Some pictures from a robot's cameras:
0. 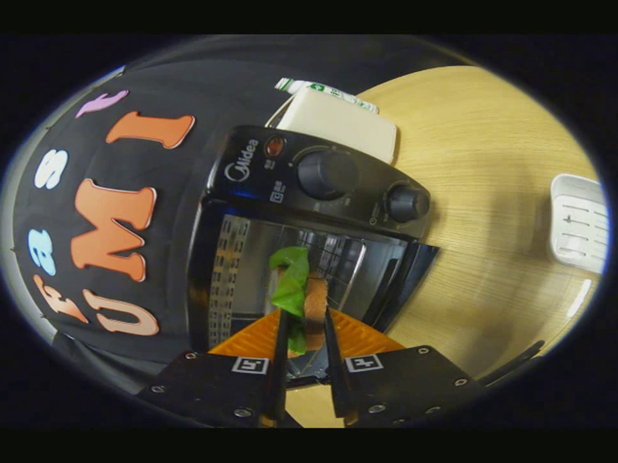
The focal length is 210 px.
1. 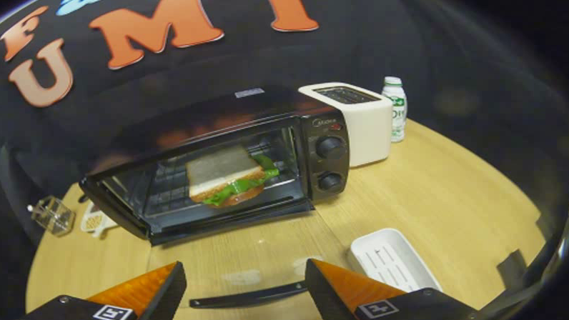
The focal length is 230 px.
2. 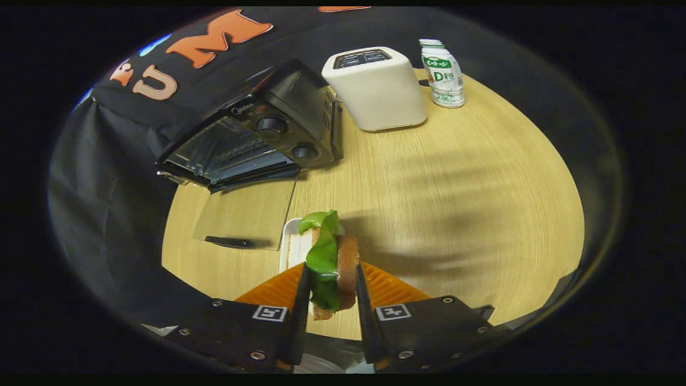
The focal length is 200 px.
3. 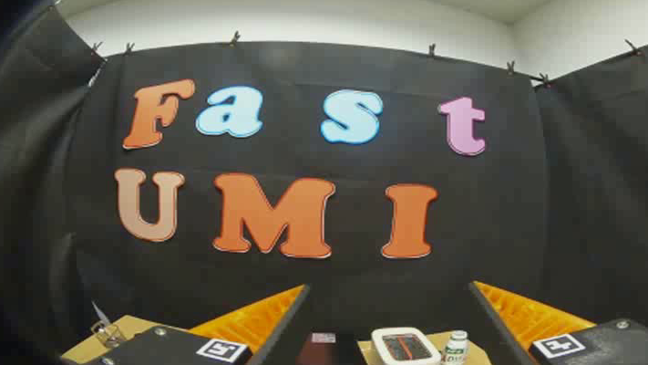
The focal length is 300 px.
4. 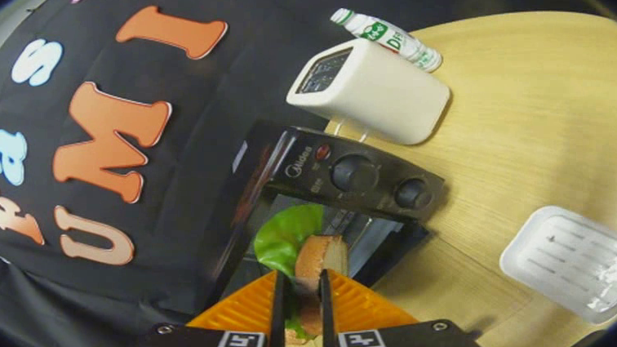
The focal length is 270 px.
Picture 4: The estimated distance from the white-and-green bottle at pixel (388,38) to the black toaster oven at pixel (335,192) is 28.0 centimeters.
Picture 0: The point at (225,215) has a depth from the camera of 10.9 centimeters.
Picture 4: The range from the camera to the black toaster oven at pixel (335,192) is 21.3 centimeters.
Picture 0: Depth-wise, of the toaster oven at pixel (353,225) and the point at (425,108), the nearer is the toaster oven at pixel (353,225).
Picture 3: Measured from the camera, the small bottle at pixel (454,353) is 49.8 centimeters away.
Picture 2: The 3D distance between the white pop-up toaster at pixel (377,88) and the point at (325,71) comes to 7.9 centimeters.
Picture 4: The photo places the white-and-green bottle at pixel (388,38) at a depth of 32.5 centimeters.
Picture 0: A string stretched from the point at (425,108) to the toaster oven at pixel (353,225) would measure 23.0 centimeters.
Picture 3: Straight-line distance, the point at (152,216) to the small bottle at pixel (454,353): 90.4 centimeters.
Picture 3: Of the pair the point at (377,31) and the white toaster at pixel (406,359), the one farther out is the point at (377,31).
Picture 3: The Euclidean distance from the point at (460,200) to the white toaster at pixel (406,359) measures 55.1 centimeters.
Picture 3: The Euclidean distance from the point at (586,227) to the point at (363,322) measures 79.1 centimeters.
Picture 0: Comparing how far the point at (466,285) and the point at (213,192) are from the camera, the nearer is the point at (213,192).
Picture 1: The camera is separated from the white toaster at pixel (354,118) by 37.6 centimeters.
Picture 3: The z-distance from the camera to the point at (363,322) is 76.2 centimeters.
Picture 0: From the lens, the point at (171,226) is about 45.9 centimeters away.
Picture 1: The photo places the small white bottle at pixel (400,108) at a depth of 45.3 centimeters.
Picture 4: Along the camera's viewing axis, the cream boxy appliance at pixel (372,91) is 27.7 centimeters out.
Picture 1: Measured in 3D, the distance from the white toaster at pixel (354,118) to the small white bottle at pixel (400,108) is 16.5 centimeters.
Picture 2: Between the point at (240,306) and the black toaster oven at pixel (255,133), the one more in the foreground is the point at (240,306).
